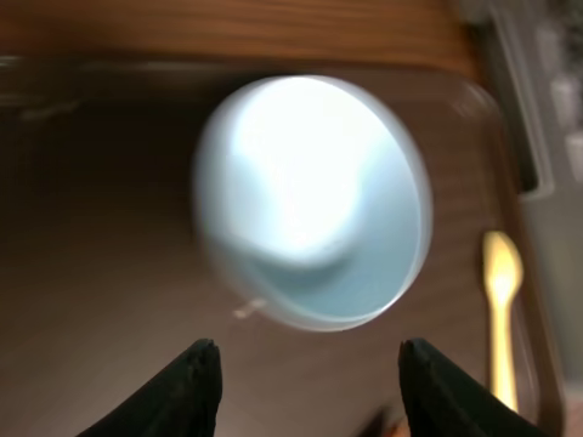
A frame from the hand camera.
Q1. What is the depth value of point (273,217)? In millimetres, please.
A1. ~228 mm

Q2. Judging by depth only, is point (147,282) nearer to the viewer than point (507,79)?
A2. yes

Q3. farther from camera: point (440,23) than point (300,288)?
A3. yes

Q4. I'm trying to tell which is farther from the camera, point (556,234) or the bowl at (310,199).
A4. point (556,234)

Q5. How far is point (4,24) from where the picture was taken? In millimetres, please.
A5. ~187 mm

